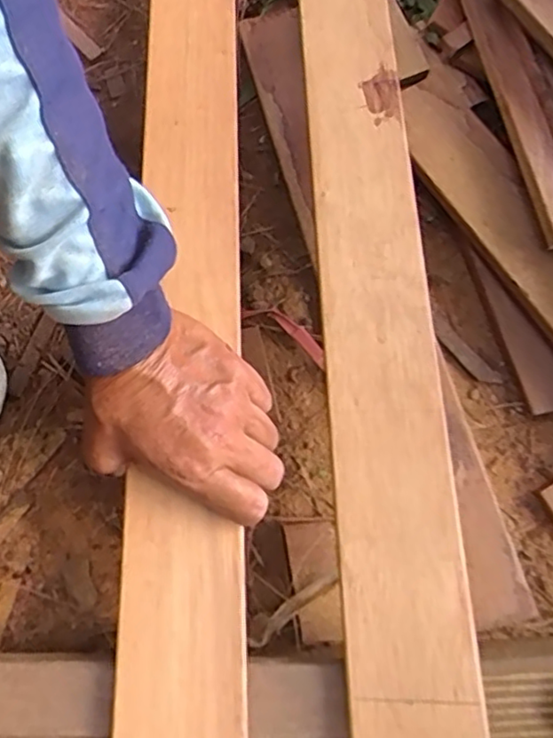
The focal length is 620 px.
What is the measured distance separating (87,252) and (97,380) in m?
0.074

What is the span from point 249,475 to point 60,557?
143mm

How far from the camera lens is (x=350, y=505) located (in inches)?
14.47

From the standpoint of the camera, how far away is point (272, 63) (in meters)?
0.450

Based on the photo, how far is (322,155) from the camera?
0.403m

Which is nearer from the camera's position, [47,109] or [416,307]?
[47,109]

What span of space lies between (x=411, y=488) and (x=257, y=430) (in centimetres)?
8.9

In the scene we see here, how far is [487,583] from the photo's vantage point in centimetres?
42.4

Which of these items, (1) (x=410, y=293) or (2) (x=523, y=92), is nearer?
(1) (x=410, y=293)

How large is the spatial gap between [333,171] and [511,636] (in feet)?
1.003

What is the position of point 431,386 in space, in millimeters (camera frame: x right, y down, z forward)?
(88, 6, 377)

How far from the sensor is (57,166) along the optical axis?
0.805ft

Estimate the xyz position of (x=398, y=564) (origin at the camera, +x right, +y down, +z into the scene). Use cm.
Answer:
(6.1, 9.7, 36.0)

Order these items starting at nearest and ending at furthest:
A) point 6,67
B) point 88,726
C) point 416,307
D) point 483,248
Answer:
point 6,67 → point 88,726 → point 416,307 → point 483,248

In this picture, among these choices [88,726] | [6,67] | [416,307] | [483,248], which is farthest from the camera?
[483,248]

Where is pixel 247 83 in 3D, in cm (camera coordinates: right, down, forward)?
(-2.2, -22.6, 45.6)

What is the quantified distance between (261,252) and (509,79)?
8.73 inches

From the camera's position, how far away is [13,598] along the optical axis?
391mm

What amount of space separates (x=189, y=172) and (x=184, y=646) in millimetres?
273

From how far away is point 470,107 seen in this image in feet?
1.520

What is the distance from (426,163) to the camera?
0.437 meters

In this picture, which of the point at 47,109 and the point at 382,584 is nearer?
the point at 47,109

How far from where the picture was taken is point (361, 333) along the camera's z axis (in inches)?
15.06
